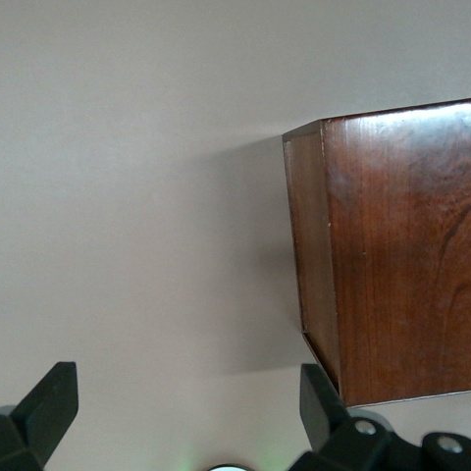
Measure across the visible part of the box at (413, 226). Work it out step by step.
Actual size ≈ 33.5 cm
Endpoints: (401, 109), (431, 393)
Apparent size = √((431 − 401)² + (393 − 109)²) = 286 px
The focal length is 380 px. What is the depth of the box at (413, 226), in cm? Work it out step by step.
Distance = focal length × actual size / apparent size = 380 × 33.5 / 286 = 44.5 cm
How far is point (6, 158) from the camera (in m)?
0.61
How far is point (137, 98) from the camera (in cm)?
59.4
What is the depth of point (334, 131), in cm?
39.9
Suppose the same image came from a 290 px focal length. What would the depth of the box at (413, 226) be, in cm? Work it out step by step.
Distance = focal length × actual size / apparent size = 290 × 33.5 / 286 = 34.0 cm
